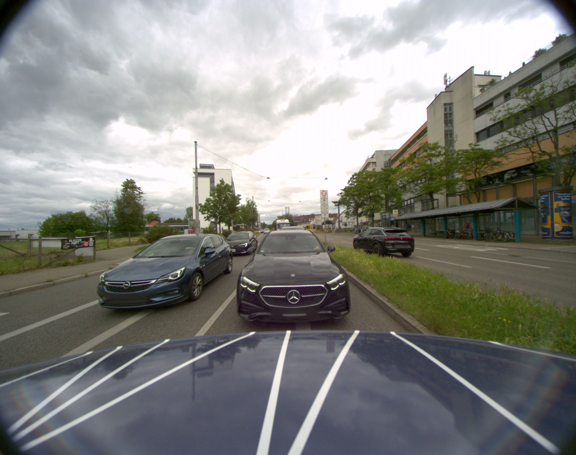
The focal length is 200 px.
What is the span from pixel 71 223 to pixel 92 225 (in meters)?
3.51

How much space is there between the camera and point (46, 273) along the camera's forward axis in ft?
26.5

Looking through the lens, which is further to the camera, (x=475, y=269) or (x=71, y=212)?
(x=71, y=212)

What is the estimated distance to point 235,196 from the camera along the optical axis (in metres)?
28.2

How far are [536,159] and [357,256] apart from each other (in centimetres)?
2983

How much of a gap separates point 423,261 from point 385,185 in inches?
1181

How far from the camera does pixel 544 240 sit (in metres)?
15.4

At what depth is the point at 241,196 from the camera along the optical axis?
99.1 feet

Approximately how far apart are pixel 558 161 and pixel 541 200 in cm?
559

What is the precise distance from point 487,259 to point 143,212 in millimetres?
60393

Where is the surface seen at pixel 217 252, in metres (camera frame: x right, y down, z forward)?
(-2.20, 0.70, 6.16)

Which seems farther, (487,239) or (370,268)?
(487,239)

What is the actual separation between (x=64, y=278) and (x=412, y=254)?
13.7 m

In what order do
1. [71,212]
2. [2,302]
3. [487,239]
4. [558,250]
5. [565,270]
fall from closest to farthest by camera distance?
1. [2,302]
2. [565,270]
3. [558,250]
4. [487,239]
5. [71,212]

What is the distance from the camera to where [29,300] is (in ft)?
17.5

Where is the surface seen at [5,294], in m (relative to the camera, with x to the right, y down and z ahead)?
(-7.72, 1.76, 5.51)

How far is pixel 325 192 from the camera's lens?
14442 mm

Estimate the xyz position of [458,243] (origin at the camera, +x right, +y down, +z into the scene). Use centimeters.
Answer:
(1592, 125, 1905)

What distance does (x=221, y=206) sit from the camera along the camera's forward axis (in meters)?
30.8

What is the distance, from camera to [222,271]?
253 inches

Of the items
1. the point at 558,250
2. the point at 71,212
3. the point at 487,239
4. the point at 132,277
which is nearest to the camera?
the point at 132,277

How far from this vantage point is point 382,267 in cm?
609

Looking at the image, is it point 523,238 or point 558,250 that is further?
point 523,238
